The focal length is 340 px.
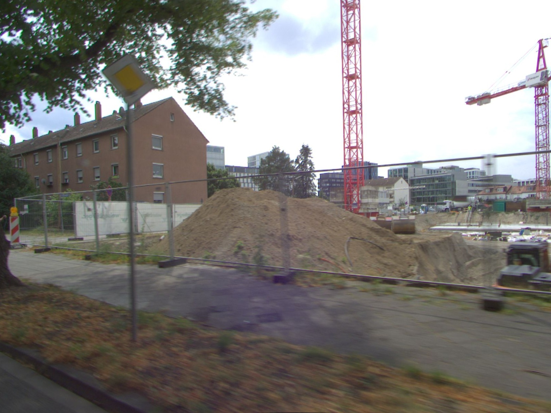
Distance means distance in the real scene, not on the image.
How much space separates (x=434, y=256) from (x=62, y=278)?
1753cm

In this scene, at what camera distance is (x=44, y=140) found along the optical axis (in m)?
48.0

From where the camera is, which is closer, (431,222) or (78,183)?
(78,183)

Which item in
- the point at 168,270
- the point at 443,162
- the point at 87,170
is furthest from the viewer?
the point at 87,170

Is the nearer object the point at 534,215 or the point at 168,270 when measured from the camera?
the point at 168,270

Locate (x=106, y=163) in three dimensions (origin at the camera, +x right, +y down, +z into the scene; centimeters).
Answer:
(-1692, -412, 3516)

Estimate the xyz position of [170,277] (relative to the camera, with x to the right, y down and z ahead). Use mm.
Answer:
(-2159, 1419, 7140)

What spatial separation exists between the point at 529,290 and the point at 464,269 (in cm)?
1156

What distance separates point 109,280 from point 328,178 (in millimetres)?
4890

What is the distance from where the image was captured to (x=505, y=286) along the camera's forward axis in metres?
9.76

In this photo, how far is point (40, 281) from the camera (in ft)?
24.0

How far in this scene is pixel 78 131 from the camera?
1655 inches

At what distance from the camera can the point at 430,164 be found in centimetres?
487

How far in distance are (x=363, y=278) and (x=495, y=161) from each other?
1011 centimetres

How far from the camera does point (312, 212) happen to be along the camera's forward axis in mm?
17248

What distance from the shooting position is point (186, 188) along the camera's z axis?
123 ft

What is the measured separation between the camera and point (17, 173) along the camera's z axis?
30.2 m

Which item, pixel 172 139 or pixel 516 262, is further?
pixel 172 139

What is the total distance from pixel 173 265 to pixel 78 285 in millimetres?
2157

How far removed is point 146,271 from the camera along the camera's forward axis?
7839mm

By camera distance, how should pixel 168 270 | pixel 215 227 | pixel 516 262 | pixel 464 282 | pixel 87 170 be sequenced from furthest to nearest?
1. pixel 87 170
2. pixel 464 282
3. pixel 215 227
4. pixel 516 262
5. pixel 168 270

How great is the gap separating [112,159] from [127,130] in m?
34.3

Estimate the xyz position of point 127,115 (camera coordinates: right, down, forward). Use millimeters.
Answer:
(-1579, -930, 3734)
